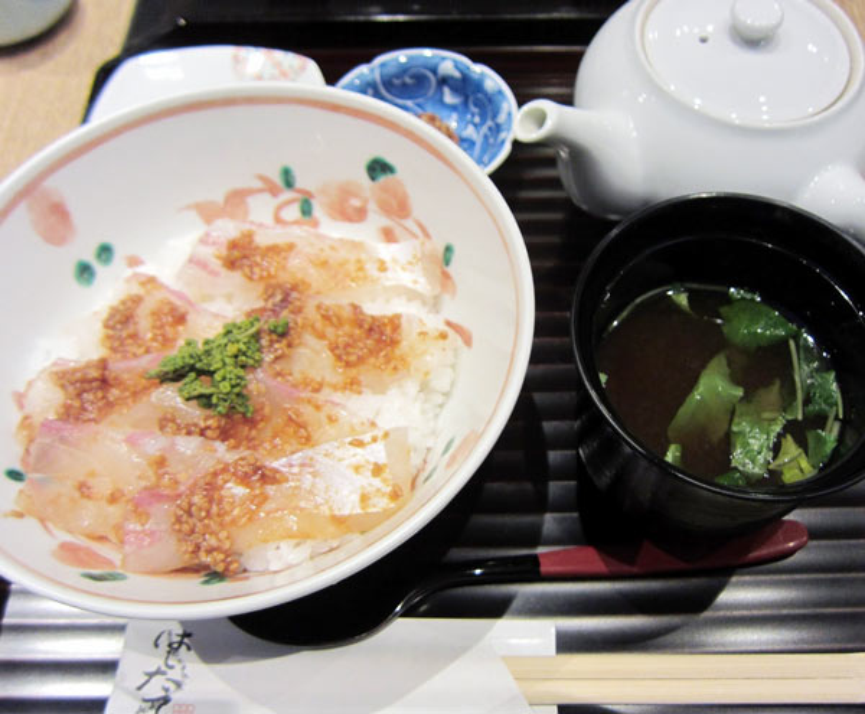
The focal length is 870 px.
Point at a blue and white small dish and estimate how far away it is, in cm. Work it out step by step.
Location: (444, 97)
Edge pixels: (359, 65), (512, 129)
Span in the image = sqrt((512 - 359)^2 + (129 - 65)^2) = 166 px
Actual span ≈ 7.3 cm
Depth = focal length * actual span / span in the image = 870 * 7.3 / 166 = 38.3 cm
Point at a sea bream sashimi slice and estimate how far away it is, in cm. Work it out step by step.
Location: (270, 505)
Edge pixels: (126, 545), (408, 465)
Span in the image = sqrt((408 - 126)^2 + (545 - 465)^2) = 293 px
Actual span ≈ 8.6 cm
Depth = focal length * actual span / span in the image = 870 * 8.6 / 293 = 25.5 cm
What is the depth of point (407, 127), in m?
0.290
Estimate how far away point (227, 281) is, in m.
0.315
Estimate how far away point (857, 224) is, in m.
0.288
